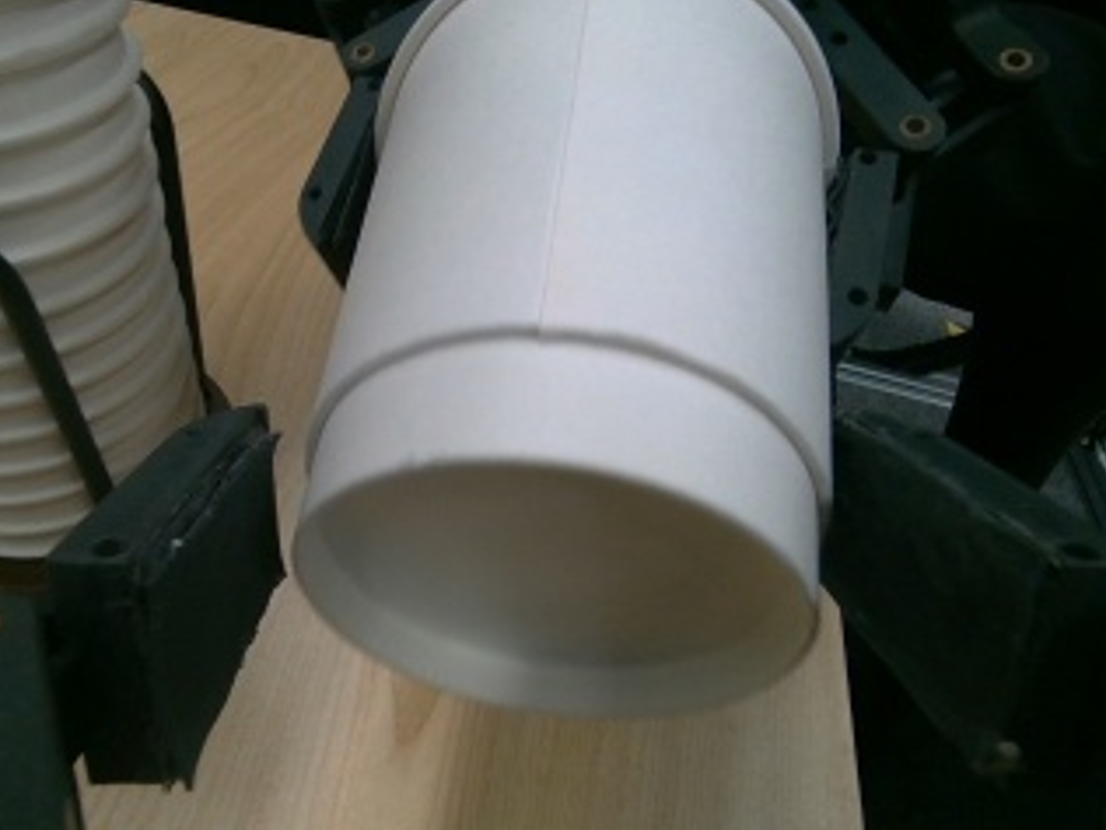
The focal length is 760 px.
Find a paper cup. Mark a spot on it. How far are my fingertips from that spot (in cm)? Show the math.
Where the fingertips would meet: at (530, 460), depth ≈ 11.4 cm
Paper cup: at (572, 488), depth ≈ 6.4 cm
Ahead = object depth - fingertip depth = 6.4 - 11.4 = -5.0 cm
Right of the fingertips ≈ -0.1 cm
Down from the fingertips ≈ -0.1 cm
Distance = √(ahead² + right² + down²) = √((-5.0)² + (-0.1)² + (-0.1)²) = 5.0 cm
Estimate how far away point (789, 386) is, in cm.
7.3
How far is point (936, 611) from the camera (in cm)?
7.4
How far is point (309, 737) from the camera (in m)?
0.208
